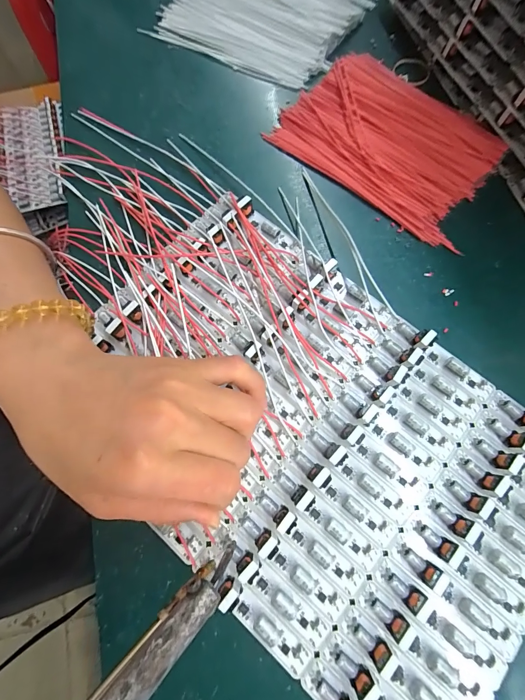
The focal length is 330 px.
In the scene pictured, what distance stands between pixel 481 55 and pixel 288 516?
344mm

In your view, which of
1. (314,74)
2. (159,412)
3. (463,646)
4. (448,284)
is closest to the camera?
(159,412)

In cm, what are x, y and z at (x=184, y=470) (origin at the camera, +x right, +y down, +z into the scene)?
(-3.2, 5.0, 13.7)

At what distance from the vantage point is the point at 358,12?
290mm

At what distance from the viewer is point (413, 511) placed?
0.186 metres

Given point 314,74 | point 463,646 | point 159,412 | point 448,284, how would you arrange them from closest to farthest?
point 159,412 < point 463,646 < point 448,284 < point 314,74

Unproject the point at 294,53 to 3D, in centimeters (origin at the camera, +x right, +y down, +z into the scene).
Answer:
(2.7, -25.1, 27.9)

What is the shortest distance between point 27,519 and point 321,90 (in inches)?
17.69

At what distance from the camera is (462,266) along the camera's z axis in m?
0.229

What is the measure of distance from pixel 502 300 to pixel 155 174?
26.3 cm

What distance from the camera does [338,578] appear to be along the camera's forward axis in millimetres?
176

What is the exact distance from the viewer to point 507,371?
20.8cm

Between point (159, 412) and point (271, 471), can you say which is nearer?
point (159, 412)

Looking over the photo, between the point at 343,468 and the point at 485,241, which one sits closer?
the point at 343,468

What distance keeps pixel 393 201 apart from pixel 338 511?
212 mm

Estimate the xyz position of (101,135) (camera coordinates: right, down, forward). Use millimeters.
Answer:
(-126, -168, 258)

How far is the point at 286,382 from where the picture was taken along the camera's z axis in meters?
0.200

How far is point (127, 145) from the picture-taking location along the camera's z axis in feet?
0.835

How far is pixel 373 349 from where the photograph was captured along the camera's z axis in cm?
21.2

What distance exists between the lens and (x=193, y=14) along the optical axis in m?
0.290

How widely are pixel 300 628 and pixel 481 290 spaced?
0.761 feet

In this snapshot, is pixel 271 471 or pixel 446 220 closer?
pixel 271 471

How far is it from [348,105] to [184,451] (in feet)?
0.902
